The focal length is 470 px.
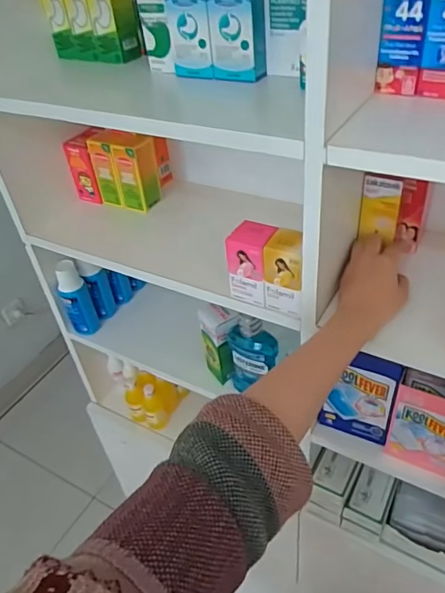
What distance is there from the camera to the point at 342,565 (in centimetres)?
119.3

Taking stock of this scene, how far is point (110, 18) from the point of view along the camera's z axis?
64.2 cm

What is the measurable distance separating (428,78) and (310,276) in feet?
0.751

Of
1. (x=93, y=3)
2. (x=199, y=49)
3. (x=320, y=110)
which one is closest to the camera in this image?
(x=320, y=110)

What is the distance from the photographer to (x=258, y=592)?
1.203 metres

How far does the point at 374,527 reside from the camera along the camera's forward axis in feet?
2.454

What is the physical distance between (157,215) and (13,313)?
4.130 ft

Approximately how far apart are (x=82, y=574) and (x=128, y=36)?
663mm

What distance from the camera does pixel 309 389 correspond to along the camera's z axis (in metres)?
0.437

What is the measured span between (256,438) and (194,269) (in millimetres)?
455

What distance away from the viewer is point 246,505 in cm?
32.8

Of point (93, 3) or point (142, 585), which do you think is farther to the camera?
point (93, 3)

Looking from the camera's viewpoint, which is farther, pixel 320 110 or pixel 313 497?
pixel 313 497

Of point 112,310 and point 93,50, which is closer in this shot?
point 93,50

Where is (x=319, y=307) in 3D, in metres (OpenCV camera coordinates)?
(0.111, 0.012, 0.542)

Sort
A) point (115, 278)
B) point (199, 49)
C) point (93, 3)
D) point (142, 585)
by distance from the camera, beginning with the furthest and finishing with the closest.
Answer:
point (115, 278)
point (93, 3)
point (199, 49)
point (142, 585)

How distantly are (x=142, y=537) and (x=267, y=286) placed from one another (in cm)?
33.5

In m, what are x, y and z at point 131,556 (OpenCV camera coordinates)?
(-0.049, 0.142, 0.261)

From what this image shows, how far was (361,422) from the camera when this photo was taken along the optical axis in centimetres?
65.5

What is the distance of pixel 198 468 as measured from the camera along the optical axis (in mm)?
333

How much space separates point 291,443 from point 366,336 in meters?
0.175

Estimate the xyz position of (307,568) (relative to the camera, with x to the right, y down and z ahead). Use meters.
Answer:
(0.217, 0.696, 1.210)

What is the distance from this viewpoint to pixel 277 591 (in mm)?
1206
